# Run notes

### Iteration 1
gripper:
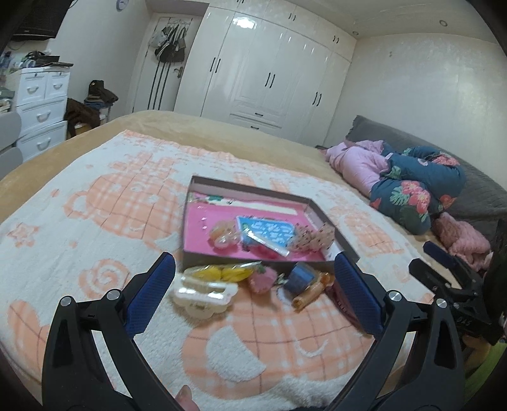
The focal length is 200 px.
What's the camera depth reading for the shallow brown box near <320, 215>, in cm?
45.4 centimetres
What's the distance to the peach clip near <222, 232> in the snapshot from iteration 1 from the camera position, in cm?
28.7 centimetres
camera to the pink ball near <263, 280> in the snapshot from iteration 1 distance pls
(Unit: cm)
22.1 centimetres

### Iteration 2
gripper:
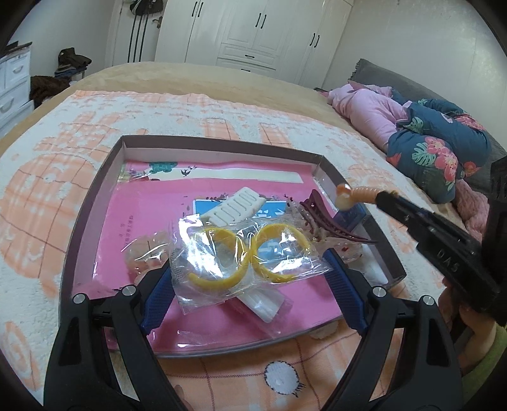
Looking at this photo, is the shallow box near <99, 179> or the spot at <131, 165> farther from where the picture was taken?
The spot at <131, 165>
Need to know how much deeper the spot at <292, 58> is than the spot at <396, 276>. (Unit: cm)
196.1 centimetres
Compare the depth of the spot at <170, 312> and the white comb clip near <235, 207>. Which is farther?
The white comb clip near <235, 207>
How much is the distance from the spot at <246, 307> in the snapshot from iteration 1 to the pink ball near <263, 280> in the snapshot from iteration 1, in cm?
4.0 centimetres
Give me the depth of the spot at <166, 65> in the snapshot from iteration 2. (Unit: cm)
96.1 centimetres
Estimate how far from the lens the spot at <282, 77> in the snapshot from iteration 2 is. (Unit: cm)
232.1 centimetres
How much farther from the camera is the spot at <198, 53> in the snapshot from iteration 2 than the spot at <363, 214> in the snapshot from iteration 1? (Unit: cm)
121.7 centimetres
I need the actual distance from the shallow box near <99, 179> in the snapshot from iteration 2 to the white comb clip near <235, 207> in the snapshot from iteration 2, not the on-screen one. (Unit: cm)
13.7 centimetres
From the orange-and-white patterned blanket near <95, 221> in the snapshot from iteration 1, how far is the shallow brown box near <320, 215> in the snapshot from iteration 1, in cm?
46.8 centimetres
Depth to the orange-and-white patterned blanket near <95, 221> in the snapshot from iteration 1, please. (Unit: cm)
23.2 centimetres
